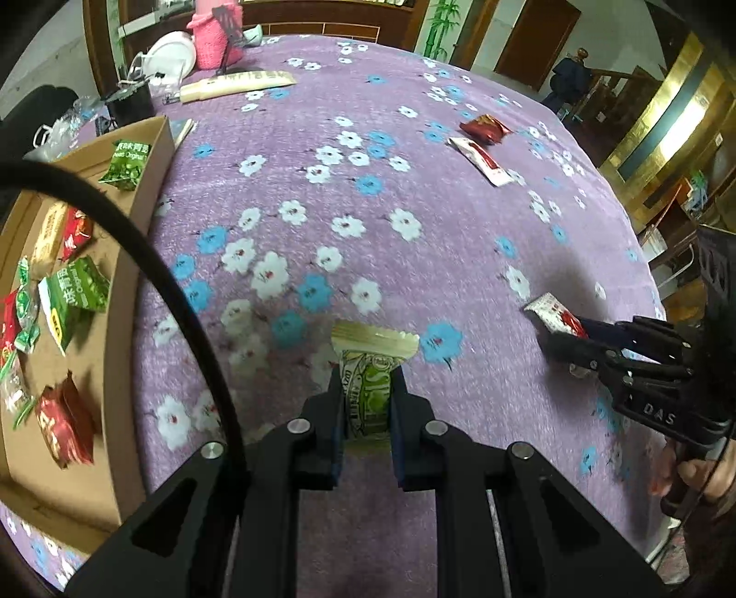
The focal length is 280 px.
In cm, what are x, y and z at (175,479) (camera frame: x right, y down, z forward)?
(-4.9, 4.6, 5.1)

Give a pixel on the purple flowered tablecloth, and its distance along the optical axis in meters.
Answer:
(414, 193), 0.201 meters

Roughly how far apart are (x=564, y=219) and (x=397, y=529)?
1.026ft

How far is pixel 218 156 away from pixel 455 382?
239mm

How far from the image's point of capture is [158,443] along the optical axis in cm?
10.1

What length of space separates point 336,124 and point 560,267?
0.242 metres

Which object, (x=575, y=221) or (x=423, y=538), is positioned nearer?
(x=423, y=538)

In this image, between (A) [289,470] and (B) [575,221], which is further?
(B) [575,221]

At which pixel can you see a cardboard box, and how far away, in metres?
(121, 322), 0.103 metres

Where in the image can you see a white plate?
(168, 53)

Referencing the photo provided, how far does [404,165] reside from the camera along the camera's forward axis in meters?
0.215

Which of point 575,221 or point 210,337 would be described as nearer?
point 210,337

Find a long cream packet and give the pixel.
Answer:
[237,85]

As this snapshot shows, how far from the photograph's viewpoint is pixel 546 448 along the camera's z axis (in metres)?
0.135

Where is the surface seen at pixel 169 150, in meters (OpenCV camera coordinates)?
(-0.157, -0.122, 0.161)

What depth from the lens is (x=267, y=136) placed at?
0.668 ft

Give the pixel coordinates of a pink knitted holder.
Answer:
[213,34]

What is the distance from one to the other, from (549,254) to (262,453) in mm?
251

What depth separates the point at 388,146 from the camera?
0.734 feet

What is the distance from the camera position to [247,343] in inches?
5.22

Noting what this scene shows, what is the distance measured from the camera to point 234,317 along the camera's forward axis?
13.6 centimetres

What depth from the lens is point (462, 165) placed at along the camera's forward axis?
23.4 centimetres

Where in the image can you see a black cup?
(131,101)
